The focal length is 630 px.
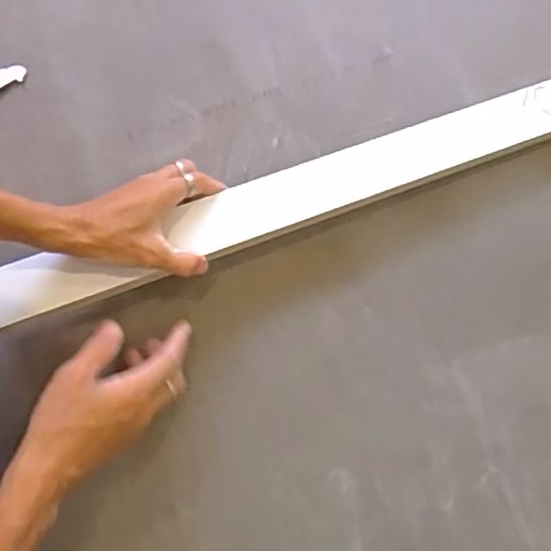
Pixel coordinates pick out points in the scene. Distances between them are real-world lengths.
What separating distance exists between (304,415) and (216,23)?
1.362 feet

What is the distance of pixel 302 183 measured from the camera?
0.57 m

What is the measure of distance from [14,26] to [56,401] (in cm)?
41.8

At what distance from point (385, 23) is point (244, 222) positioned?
29.5cm

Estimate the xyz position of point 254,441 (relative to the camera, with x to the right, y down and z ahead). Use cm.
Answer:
(-1.8, 14.1, 55.2)

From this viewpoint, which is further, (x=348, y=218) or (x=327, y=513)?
(x=348, y=218)

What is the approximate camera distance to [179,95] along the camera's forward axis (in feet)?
2.08

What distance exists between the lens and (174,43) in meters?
0.65

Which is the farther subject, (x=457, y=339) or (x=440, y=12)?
(x=440, y=12)

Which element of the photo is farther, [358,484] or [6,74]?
[6,74]

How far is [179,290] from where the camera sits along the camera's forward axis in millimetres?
590

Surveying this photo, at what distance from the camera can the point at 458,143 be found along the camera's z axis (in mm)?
593

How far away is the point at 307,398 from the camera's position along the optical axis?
1.852ft

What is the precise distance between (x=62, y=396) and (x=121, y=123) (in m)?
0.29

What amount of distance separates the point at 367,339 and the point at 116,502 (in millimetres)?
256

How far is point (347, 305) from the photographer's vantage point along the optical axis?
58.9 centimetres

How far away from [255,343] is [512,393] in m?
0.23

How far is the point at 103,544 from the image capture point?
1.758 ft

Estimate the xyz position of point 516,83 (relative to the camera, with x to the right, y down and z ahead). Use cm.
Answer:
(24.5, -19.6, 62.8)

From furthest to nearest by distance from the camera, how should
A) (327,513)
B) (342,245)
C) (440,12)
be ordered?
(440,12) > (342,245) > (327,513)

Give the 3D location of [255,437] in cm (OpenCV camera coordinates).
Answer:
(-1.7, 13.8, 55.3)

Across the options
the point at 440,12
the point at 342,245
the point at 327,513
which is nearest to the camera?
the point at 327,513

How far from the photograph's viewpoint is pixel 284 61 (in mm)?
654
